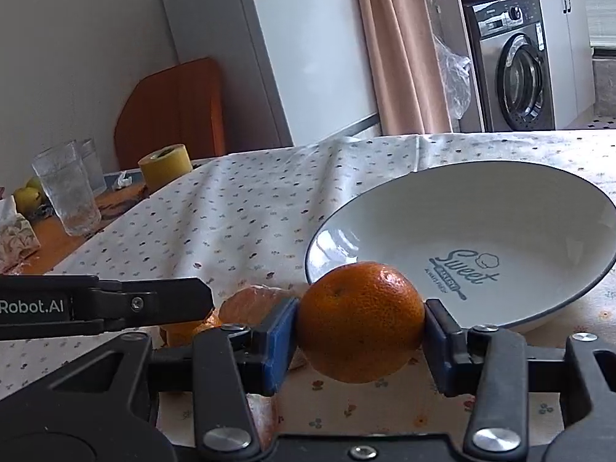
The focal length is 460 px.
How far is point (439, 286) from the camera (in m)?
0.296
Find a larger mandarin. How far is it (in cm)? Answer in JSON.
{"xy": [362, 320], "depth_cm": 12.2}
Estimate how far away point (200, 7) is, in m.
1.206
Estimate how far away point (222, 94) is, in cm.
129.7
